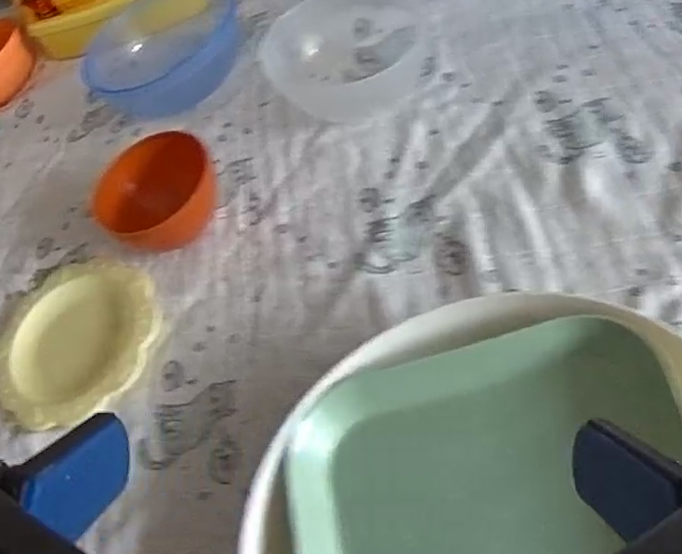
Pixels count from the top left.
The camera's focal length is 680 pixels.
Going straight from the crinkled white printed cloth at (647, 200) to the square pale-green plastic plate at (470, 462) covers 14.3 centimetres.
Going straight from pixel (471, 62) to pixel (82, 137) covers 25.3 centimetres.
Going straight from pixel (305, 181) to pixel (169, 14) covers 17.9 centimetres.
